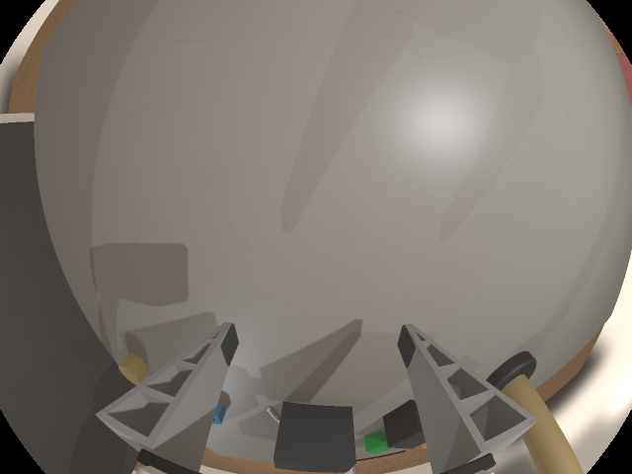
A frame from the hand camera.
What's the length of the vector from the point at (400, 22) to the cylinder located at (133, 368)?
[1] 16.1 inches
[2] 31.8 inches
1
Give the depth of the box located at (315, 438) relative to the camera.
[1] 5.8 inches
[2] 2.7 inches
1
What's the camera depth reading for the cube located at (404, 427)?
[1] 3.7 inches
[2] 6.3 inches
2
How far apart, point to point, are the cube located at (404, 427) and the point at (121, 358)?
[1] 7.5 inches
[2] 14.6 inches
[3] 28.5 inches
2
